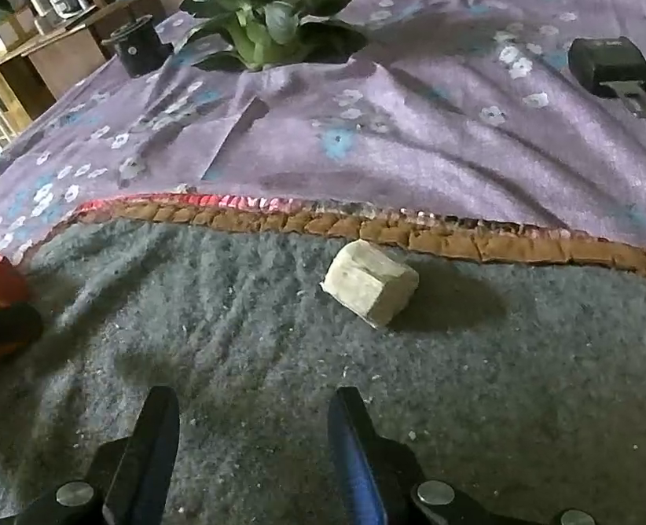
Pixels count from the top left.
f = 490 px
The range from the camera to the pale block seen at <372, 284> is 0.174 m.
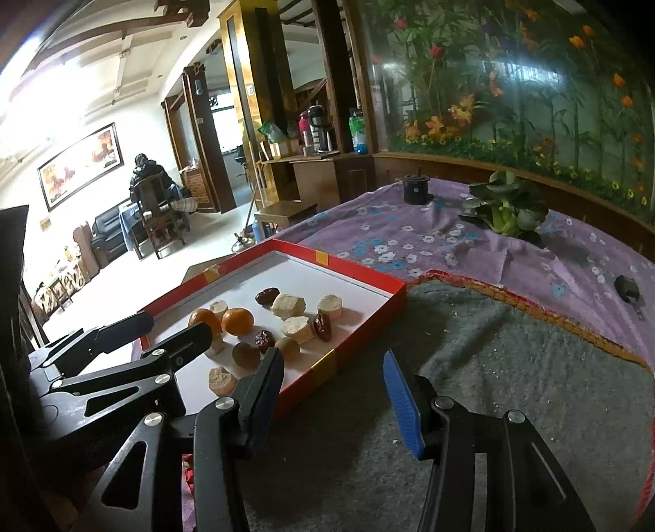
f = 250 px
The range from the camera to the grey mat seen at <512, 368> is 0.183 m.
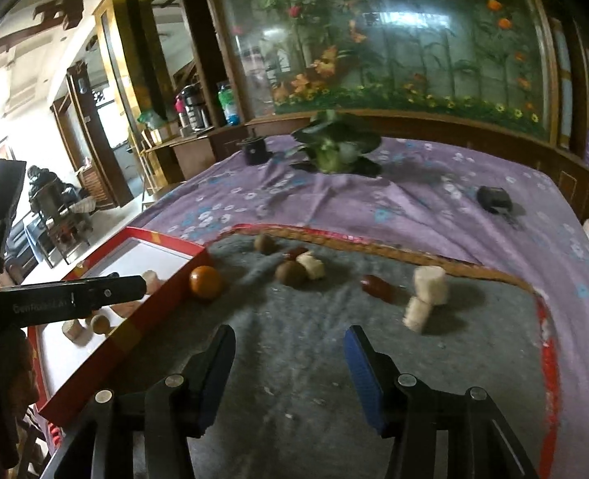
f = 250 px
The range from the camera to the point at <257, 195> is 0.432 m.
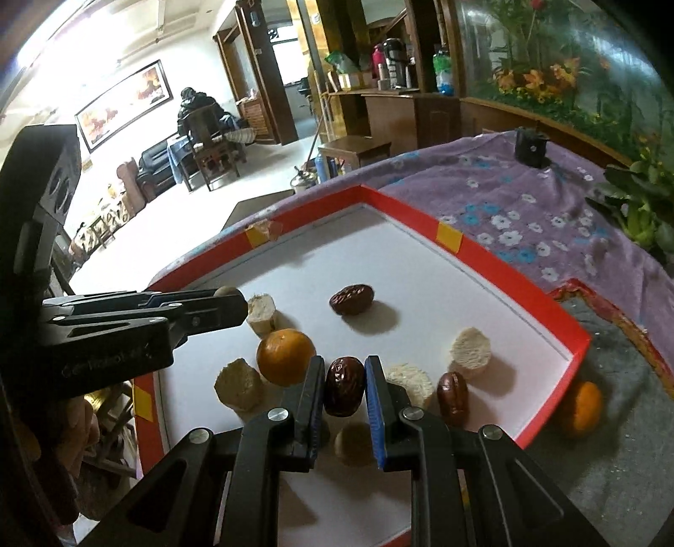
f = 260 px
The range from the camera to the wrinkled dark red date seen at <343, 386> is 0.103 m.
